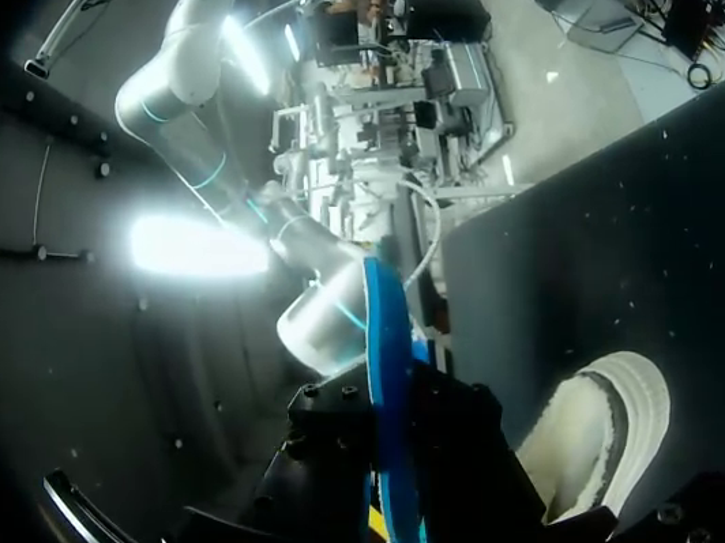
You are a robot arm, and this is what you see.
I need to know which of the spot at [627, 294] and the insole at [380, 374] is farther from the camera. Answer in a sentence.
That would be the spot at [627, 294].
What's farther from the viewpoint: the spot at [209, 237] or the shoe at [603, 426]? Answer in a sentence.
The more distant is the spot at [209, 237].
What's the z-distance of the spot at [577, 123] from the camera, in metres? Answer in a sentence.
That's 0.81 m.
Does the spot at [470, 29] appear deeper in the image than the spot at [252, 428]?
No
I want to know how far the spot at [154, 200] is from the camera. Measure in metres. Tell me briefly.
Somewhere near 2.48 m.
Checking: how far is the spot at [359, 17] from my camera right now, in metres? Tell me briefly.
1.46 m or so.
